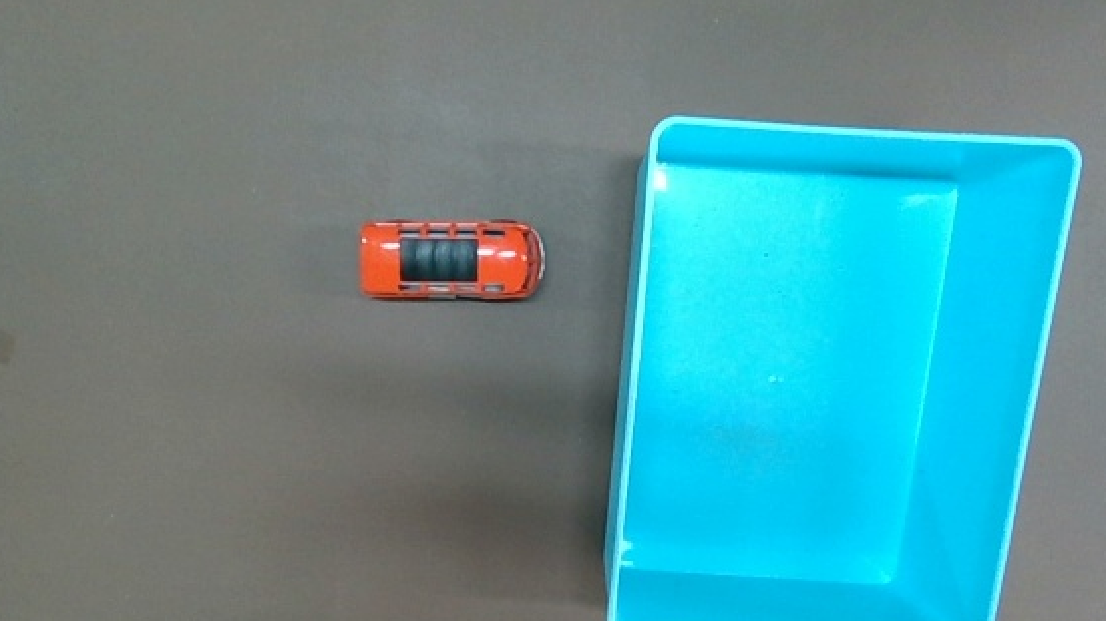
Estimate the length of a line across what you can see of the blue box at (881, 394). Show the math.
Real size ≈ 24.6 cm
Edge pixels: (622, 374), (1032, 407)
Size in pixels = √((1032 - 622)² + (407 - 374)²) = 411 px
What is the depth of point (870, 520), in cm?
56.5
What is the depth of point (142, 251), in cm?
54.9
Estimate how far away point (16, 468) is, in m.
0.58
